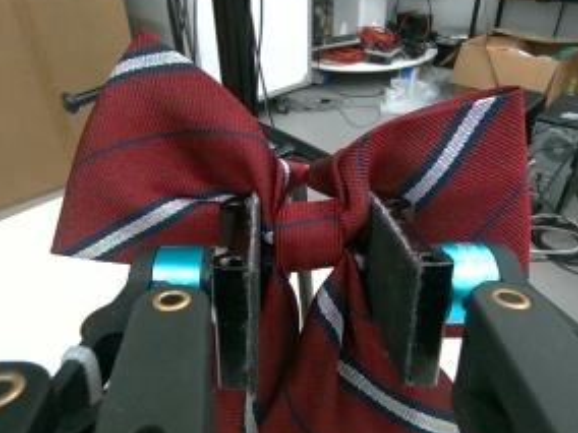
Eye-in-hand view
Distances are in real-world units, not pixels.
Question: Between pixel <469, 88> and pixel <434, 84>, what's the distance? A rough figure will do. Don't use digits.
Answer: Thirty centimetres

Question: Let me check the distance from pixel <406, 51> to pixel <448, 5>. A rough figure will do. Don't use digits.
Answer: Fifty-three centimetres

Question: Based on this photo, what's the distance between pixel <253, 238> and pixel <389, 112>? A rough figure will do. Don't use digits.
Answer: Two hundred forty centimetres

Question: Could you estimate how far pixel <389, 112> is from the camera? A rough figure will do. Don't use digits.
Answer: Two hundred thirty-five centimetres

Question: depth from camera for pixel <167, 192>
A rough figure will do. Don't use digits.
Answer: Ten centimetres

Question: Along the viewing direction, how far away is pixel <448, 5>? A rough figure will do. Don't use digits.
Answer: Two hundred ninety-one centimetres

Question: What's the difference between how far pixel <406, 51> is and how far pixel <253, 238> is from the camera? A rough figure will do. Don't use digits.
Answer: Two hundred sixty-four centimetres

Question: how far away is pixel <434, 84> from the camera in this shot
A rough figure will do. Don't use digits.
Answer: Two hundred fifty-nine centimetres

